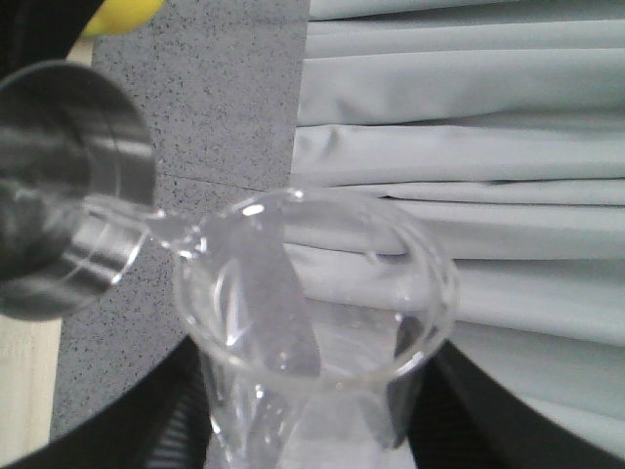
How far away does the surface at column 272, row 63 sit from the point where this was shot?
~505 millimetres.
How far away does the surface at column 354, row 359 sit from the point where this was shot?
~101 millimetres.
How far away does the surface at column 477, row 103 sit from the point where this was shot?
~513 millimetres.
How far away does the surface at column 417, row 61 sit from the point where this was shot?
~515 millimetres.
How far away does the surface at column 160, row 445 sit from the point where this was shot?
~71 millimetres.
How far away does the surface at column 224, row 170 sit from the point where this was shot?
~445 millimetres.
